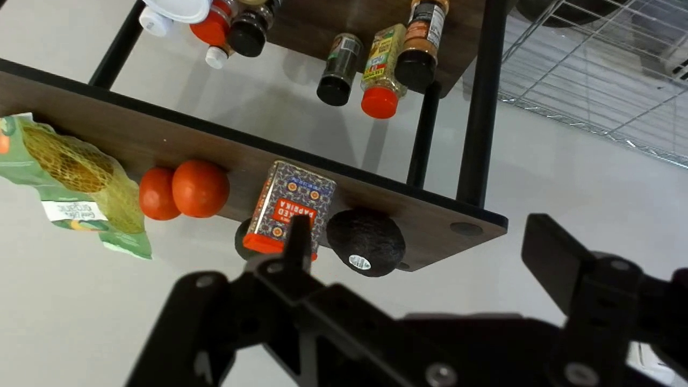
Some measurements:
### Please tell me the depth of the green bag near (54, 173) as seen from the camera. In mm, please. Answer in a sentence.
In camera coordinates, the green bag near (54, 173) has a depth of 435 millimetres.

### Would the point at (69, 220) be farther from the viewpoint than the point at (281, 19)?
No

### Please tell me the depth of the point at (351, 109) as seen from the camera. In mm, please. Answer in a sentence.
The picture puts the point at (351, 109) at a depth of 898 millimetres.

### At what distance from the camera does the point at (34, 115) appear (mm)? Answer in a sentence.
The depth of the point at (34, 115) is 421 millimetres.

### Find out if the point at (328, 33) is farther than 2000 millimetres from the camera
No

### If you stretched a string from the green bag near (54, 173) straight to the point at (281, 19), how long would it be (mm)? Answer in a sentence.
Going straight from the green bag near (54, 173) to the point at (281, 19) covers 431 millimetres.

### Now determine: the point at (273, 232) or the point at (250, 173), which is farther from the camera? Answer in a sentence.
Between the point at (273, 232) and the point at (250, 173), the greater distance from the camera belongs to the point at (250, 173).

